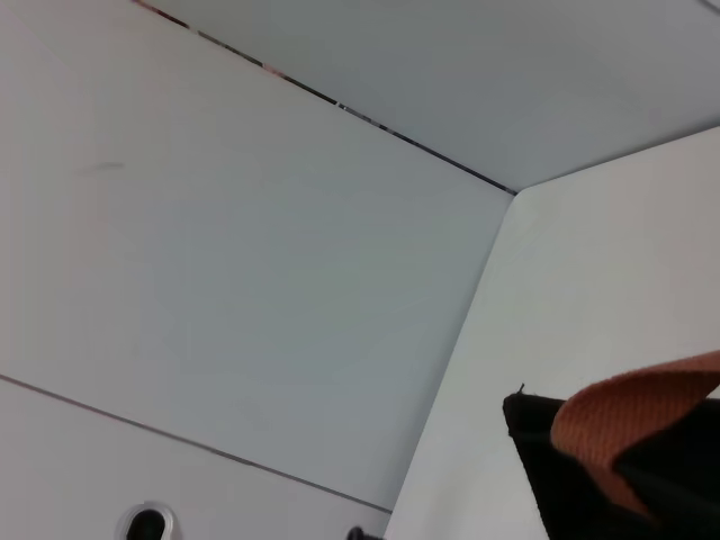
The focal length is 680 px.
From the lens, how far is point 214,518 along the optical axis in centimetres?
72.5

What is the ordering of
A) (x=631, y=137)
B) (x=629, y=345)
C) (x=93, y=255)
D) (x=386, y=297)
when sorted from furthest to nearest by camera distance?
(x=386, y=297), (x=93, y=255), (x=631, y=137), (x=629, y=345)

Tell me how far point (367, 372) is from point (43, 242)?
364 mm

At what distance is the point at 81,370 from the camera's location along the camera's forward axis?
690mm

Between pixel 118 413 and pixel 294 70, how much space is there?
0.400m

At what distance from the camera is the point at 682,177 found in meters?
0.537

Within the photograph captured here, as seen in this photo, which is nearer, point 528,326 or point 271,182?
point 528,326

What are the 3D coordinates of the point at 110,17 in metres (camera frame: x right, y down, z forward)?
(-0.260, -0.258, 0.697)

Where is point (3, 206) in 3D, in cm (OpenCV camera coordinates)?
(-35.5, -6.4, 67.3)

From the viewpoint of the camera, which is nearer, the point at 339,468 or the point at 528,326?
the point at 528,326

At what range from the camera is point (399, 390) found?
2.571 ft

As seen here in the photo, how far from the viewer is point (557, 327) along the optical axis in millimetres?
609

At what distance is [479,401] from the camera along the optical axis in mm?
684

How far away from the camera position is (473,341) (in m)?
0.755

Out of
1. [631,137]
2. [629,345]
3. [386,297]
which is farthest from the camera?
[386,297]

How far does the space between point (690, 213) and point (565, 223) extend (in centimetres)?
17.3

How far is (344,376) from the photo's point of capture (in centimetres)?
76.5

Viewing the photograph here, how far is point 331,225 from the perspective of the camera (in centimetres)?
76.1

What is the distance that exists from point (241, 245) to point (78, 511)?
31.2 centimetres

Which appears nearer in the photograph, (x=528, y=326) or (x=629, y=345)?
(x=629, y=345)

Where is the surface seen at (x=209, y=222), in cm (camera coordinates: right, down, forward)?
(-16.8, -5.3, 72.5)

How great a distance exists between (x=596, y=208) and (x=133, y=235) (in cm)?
45.9

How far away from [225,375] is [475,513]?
0.965 feet
